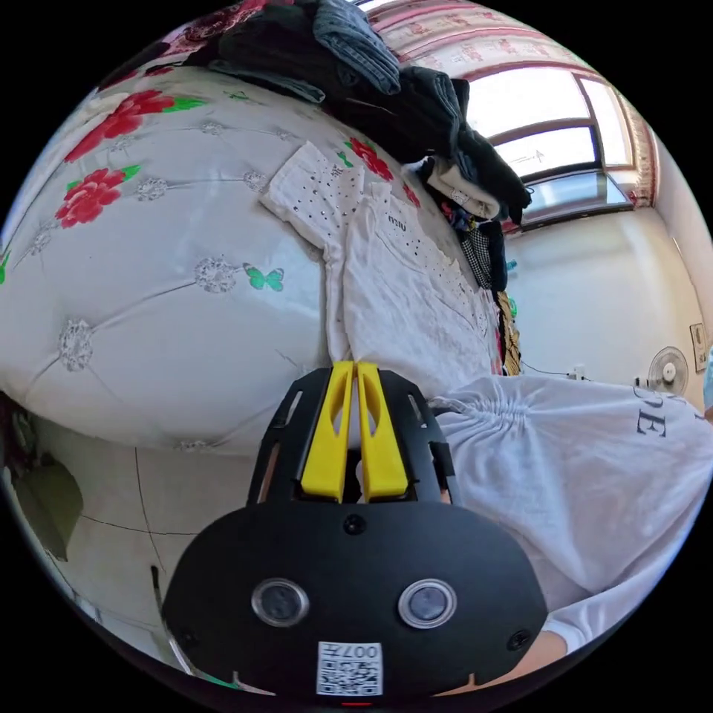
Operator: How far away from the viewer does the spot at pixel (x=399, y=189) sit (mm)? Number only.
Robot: 447
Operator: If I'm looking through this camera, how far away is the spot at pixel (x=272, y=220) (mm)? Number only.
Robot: 189
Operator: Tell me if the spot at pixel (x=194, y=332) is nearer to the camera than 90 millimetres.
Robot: nope
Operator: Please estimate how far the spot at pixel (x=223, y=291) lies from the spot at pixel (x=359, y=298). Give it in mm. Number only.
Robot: 150
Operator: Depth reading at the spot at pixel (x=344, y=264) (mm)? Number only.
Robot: 245
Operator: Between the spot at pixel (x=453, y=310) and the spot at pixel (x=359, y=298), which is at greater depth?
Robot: spot at pixel (x=453, y=310)
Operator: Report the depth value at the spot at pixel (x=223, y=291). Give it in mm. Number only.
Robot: 147
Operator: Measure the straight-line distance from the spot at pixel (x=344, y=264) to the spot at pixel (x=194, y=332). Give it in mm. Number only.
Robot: 187
